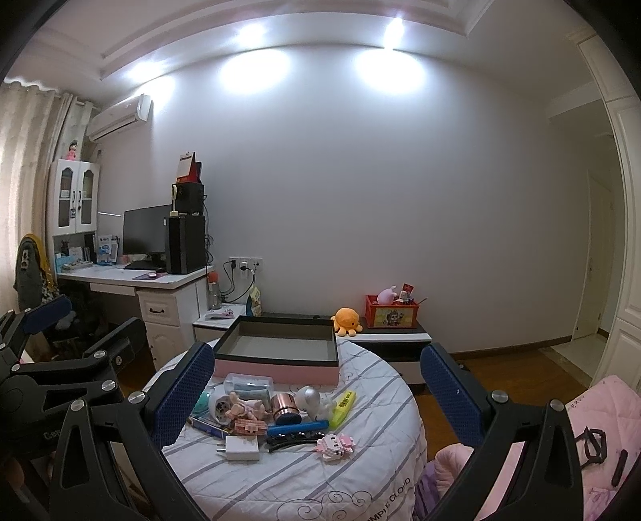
Which one is farther, camera-wise: the spot at <190, 322> or the spot at <130, 301>?

the spot at <130, 301>

Which is closer to the camera if you compare the spot at <380, 105> and the spot at <279, 339>?

the spot at <279, 339>

Roughly how far is the spot at <279, 339> from the spot at <438, 273> in the actual scene?

4.6 ft

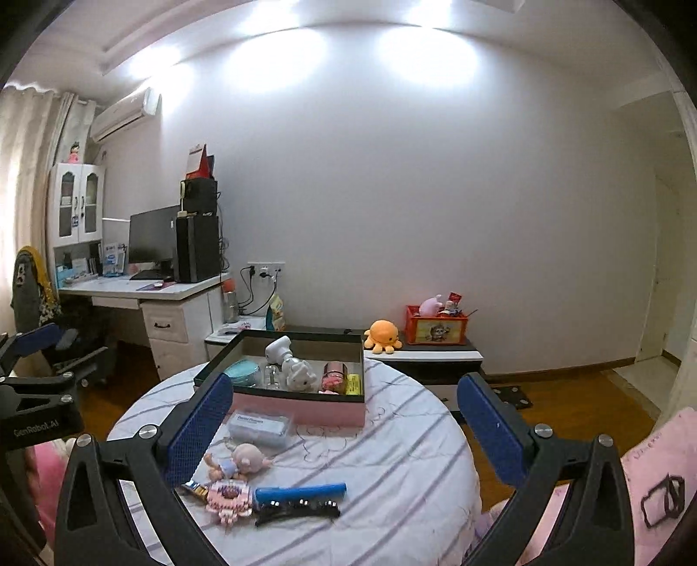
Which one is farther, camera-wise: the spot at <490, 372> or the spot at <293, 104>?

the spot at <490, 372>

Which is closer to the camera if you compare the spot at <312, 174> and the spot at <330, 339>?

the spot at <330, 339>

Roughly how far is the spot at <208, 211> from the spot at <293, 104> in the actual scene?

2.8 ft

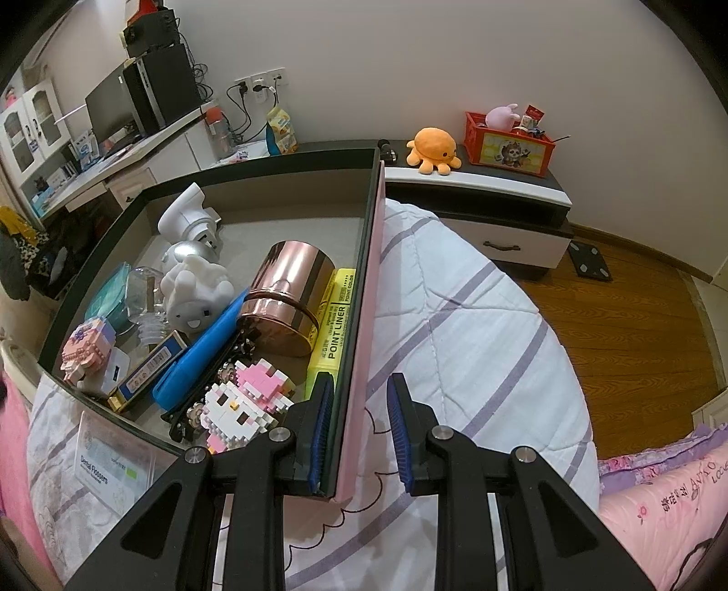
Which one is farther, camera-wise: the spot at <203, 303> or the spot at <314, 413>?

the spot at <203, 303>

Which is closer to the camera if you compare the spot at <446, 348> and the spot at <326, 132>?

the spot at <446, 348>

Roughly how far is the spot at <203, 303> from the spot at <175, 349> in the actual scene?

0.1 ft

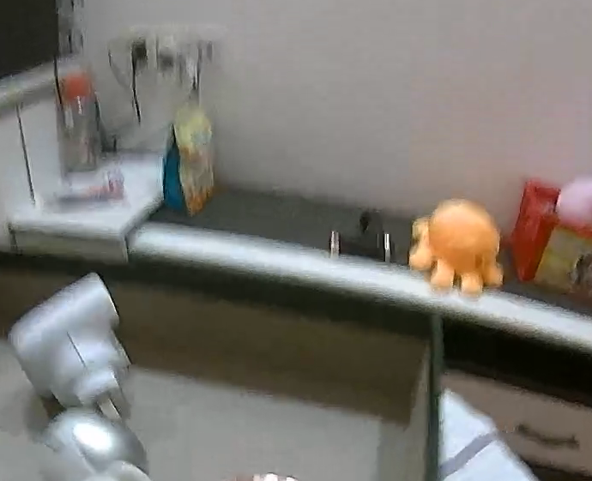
Which one is farther, camera-wise: the spot at <224, 135> or the spot at <3, 272>?

the spot at <224, 135>

Which is closer to the camera if you compare the spot at <454, 270> and the spot at <439, 194>?

the spot at <454, 270>

Roughly how far is the spot at <224, 135> from the spot at <569, 70> in the actual scene?

2.7 ft

